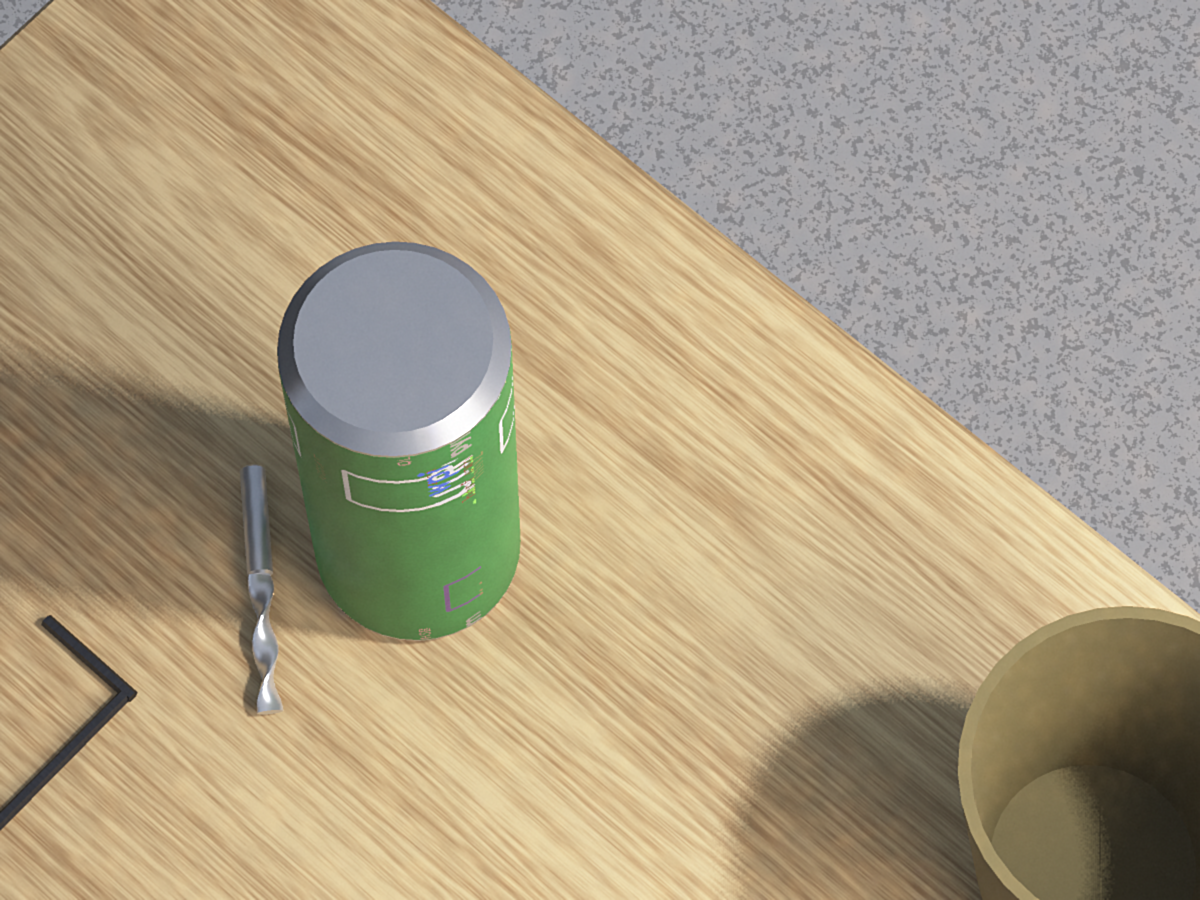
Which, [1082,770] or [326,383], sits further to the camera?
[1082,770]

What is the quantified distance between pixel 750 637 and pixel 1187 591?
0.827 metres

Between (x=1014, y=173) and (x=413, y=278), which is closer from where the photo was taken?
(x=413, y=278)

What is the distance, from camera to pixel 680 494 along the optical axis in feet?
3.091

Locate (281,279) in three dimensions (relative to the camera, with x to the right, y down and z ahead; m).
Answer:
(-0.085, -0.046, 0.965)

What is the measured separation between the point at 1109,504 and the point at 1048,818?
2.765ft

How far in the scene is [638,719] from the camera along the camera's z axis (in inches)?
36.18

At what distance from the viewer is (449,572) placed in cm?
88.1

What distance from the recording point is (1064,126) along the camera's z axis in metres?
1.812

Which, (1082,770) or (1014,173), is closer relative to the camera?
(1082,770)

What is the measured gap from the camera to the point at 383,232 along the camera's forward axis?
970mm

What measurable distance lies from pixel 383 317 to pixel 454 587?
10.2cm

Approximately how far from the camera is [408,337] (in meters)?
0.812

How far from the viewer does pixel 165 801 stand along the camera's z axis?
0.910m

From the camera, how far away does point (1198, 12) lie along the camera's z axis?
6.026 ft

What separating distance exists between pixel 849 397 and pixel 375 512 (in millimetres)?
166

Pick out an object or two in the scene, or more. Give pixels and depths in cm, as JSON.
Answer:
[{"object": "can", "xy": [404, 437], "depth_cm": 80.4}]

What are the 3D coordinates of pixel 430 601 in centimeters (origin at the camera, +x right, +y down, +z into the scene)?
(-4.2, 3.8, 89.6)
